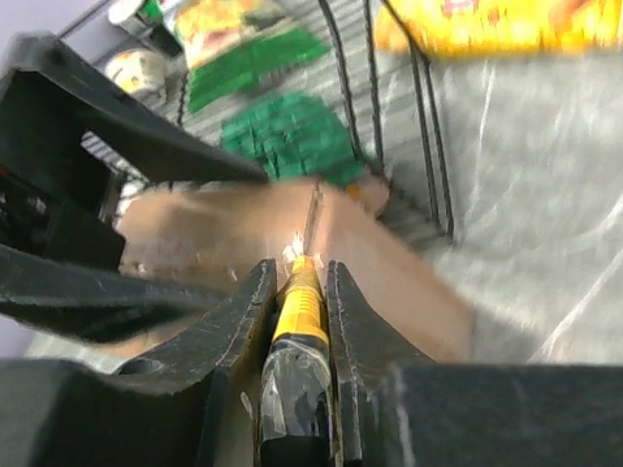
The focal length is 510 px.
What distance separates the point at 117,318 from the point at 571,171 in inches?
13.56

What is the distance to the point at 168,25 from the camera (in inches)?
26.02

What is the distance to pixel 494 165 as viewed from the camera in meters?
0.43

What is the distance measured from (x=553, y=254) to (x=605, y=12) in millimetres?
199

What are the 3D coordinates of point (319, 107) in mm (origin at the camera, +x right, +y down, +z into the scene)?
(6, -100, 399)

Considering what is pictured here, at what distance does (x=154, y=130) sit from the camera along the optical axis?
24.6cm

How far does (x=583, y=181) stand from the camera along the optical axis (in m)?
0.39

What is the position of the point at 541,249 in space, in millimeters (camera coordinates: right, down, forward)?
(177, 12, 391)

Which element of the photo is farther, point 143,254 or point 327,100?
point 327,100

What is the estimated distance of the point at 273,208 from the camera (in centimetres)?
25.6

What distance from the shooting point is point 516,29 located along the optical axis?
1.433 feet

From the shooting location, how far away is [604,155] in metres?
0.39

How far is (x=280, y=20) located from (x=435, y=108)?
237mm

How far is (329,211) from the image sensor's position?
241mm

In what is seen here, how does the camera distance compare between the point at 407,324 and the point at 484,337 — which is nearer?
the point at 407,324

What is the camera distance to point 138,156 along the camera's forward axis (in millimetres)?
266

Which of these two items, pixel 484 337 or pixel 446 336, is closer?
pixel 446 336

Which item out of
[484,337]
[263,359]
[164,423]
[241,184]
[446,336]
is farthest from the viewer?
[484,337]

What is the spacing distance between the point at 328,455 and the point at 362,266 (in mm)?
183

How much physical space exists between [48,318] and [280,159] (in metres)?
0.22

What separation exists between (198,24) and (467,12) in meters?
0.32

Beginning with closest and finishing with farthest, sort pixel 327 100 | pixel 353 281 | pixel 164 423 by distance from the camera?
pixel 164 423 < pixel 353 281 < pixel 327 100

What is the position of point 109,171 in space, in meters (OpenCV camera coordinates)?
(-0.110, -0.034, 0.278)
